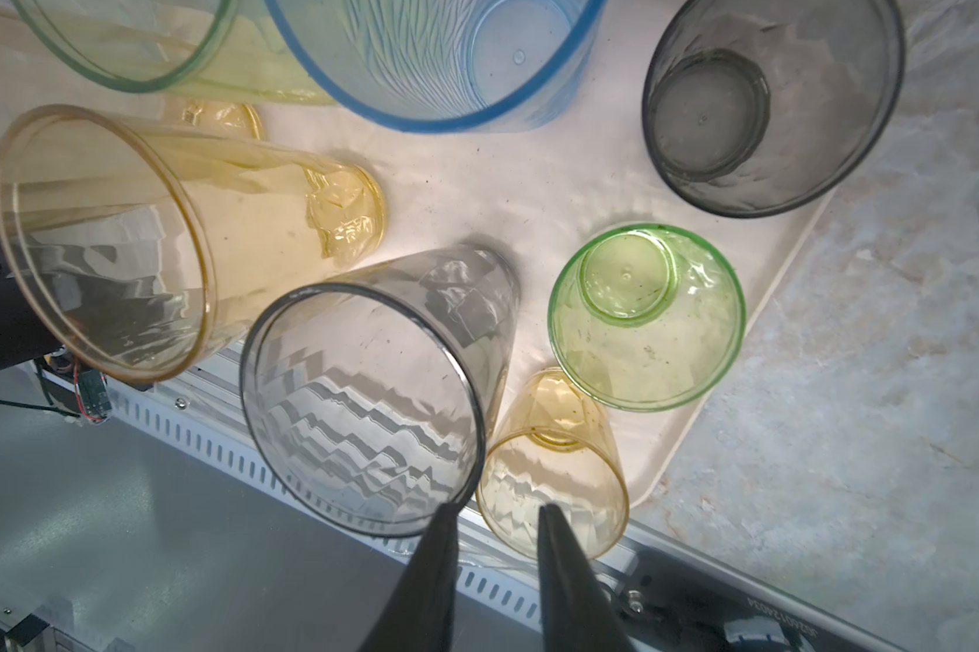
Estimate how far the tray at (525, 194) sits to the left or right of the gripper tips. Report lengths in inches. right: 0.4
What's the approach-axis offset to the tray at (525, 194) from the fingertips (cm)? 16.8
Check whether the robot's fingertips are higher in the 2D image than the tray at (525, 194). no
